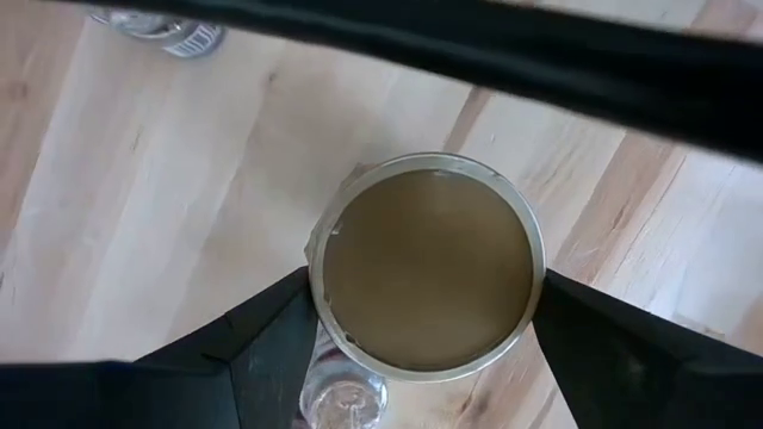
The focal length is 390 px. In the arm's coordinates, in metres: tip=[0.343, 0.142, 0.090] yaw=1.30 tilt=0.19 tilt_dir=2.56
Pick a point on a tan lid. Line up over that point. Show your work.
Tan lid: pixel (423, 268)
Where the gripper would land: (425, 283)
Offset right in the image ≈ -0.002 m
Offset up in the image ≈ 0.008 m
Image right, in the arm's axes = (cos(yaw), sin(yaw)) = (cos(1.30), sin(1.30)) = (0.267, 0.964)
Image up, in the arm's axes = (-sin(yaw), cos(yaw)) = (-0.964, 0.267)
Move = offset right × image right + offset up × image up = -0.002 × (0.267, 0.964) + 0.008 × (-0.964, 0.267) = (-0.008, 0.000) m
Target = tip + move = (0.343, 0.142) + (-0.008, 0.000) = (0.335, 0.142) m
Distance to move = √((-0.008)² + 0.000²) = 0.008 m
Lined up before the move (within 0.02 m)? 0.008 < 0.02, so yes
